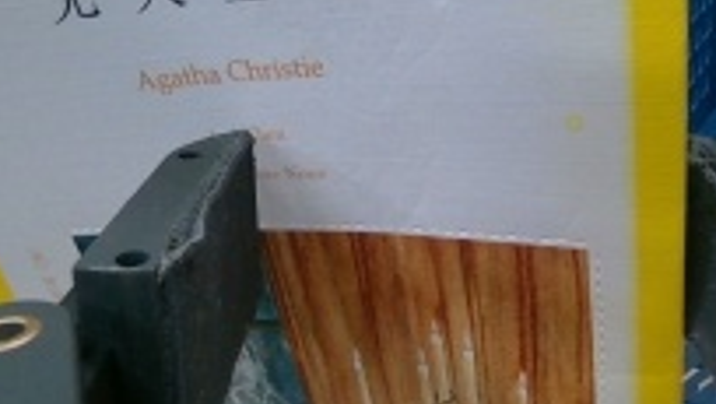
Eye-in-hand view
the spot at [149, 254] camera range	72mm
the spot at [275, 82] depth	96mm
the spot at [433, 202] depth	98mm
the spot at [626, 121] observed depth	84mm
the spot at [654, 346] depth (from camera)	97mm
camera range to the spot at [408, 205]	99mm
